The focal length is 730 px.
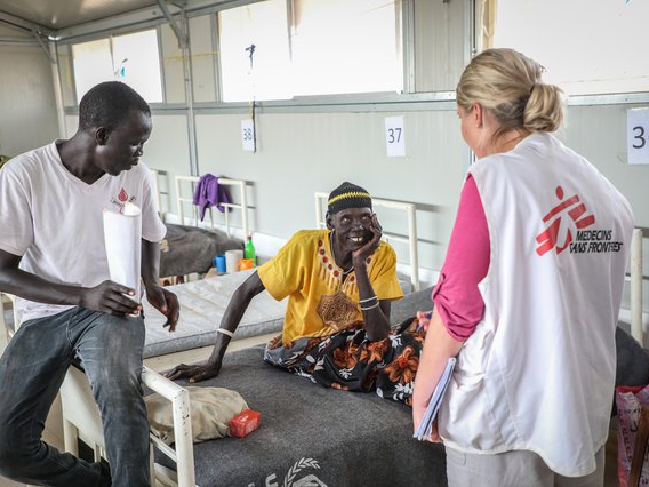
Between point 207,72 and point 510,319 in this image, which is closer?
point 510,319

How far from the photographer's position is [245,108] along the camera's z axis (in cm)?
539

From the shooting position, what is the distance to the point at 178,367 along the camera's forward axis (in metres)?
2.78

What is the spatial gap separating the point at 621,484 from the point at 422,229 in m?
1.79

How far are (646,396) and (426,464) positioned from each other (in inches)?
41.5

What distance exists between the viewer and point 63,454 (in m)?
2.20

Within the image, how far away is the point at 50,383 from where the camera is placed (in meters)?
2.14

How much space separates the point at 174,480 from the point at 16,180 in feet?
3.26

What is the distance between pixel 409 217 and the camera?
4.07 m

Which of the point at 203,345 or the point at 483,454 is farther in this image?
the point at 203,345

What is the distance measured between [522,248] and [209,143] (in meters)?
4.70

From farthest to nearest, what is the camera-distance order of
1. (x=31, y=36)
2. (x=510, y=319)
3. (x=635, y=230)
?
(x=31, y=36)
(x=635, y=230)
(x=510, y=319)

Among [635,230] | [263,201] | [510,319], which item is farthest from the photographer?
[263,201]

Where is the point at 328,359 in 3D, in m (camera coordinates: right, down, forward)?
(0.01, 0.43, 2.73)

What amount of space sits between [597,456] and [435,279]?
2471 mm

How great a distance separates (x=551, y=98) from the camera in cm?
150

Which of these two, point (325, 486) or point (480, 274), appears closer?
point (480, 274)

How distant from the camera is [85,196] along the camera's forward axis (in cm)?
215

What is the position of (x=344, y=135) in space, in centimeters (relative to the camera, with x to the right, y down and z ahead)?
(12, -67, 458)

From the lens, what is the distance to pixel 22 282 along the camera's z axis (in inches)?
79.2

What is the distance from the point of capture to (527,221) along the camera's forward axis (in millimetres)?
1426

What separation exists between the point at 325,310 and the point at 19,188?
1.26m

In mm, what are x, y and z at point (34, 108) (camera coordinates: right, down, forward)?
(-3180, -1487, 8042)
